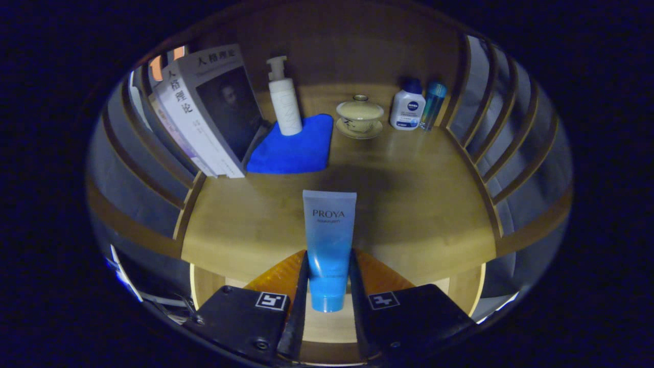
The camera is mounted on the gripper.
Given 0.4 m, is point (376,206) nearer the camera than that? yes
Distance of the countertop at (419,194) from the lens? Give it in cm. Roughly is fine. 22 cm
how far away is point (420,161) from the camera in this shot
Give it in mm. 256 mm
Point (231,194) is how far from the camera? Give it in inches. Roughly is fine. 9 in
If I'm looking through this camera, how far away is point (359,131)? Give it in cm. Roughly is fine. 27 cm
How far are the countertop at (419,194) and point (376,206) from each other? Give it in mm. 71 mm
